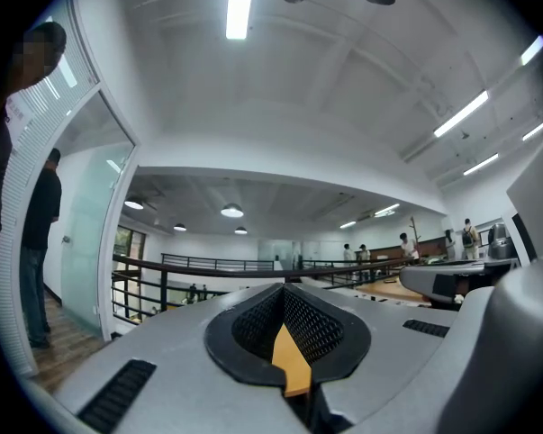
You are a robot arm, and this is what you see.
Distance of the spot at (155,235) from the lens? The camera is separated from the spot at (155,235) by 5.59 metres.
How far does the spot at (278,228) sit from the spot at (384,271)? Between the spot at (384,271) and the spot at (278,228), the distance is 5.00 metres.
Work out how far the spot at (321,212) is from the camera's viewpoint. The camera is separated from the spot at (321,212) by 6.29 metres.
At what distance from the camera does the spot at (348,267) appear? In camera coordinates, the spot at (348,267) has a depth of 1.51 metres.
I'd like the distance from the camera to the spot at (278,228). The spot at (278,228) is at a depth of 6.69 metres.
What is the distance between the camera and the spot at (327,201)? By my estimate, the spot at (327,201) is 5.32 metres from the camera.
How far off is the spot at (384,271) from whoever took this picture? The spot at (384,271) appears at a camera distance of 4.03 metres.
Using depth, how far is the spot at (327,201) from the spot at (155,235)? The spot at (327,201) and the spot at (155,235) sit about 8.15 metres from each other.
